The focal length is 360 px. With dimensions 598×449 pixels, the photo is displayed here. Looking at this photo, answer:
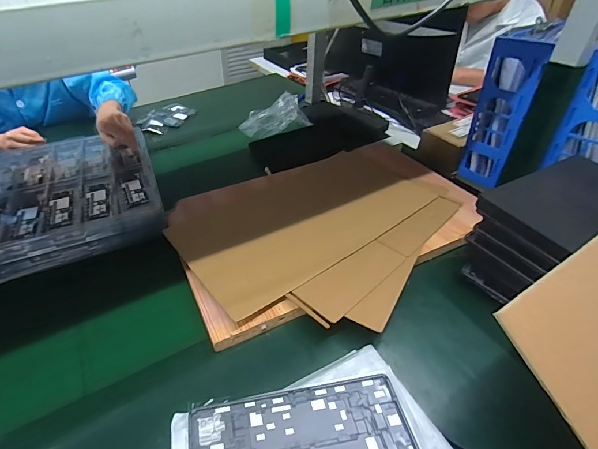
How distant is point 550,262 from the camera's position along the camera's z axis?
504mm

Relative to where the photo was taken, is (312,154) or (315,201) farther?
(312,154)

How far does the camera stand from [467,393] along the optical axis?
516mm

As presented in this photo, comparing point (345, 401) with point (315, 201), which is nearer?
point (345, 401)

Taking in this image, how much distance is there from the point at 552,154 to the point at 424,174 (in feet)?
0.754

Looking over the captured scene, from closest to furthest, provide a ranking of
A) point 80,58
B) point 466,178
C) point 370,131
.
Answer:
point 80,58
point 466,178
point 370,131

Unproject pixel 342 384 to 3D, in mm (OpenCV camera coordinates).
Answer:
(53, 205, 488)

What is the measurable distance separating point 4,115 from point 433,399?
1381 millimetres

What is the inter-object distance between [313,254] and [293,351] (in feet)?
0.546

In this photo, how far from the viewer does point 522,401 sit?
504 millimetres

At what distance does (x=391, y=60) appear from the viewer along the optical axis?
1073 mm

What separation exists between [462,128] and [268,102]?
2.053 feet

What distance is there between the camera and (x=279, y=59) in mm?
1597

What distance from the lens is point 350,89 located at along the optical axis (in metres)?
1.253

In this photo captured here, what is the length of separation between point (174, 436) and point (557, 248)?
1.720ft

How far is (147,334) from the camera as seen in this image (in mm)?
539

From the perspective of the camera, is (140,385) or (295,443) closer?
(295,443)

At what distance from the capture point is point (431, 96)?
104.9 centimetres

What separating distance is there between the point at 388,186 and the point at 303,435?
531 mm

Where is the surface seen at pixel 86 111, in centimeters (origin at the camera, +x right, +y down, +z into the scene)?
(-73.8, -39.3, 114.5)

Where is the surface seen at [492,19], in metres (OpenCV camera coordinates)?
(0.718, -0.774, 1.381)

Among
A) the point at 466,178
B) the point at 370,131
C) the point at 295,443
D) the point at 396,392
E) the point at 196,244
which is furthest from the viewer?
the point at 370,131

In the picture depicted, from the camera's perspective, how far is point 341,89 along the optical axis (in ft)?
4.163
